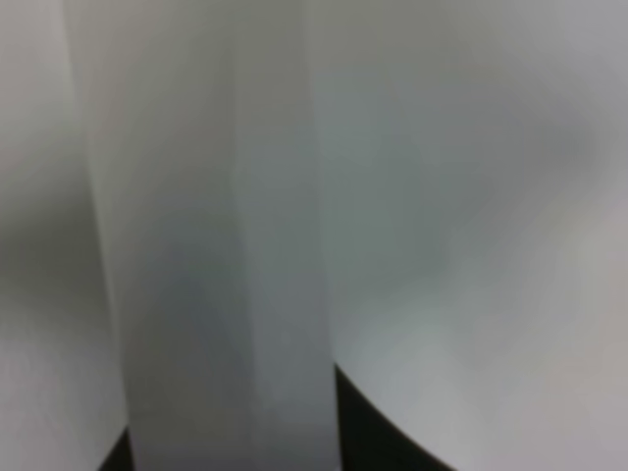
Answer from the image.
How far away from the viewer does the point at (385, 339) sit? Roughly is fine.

Around 0.16 m.

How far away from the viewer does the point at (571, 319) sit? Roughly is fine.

Around 0.17 m.

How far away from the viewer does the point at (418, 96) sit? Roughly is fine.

Around 0.16 m.

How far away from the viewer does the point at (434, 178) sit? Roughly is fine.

Around 0.16 m.

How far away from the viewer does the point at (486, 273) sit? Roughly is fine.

Around 0.17 m.

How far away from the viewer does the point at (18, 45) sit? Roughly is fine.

Around 0.15 m.

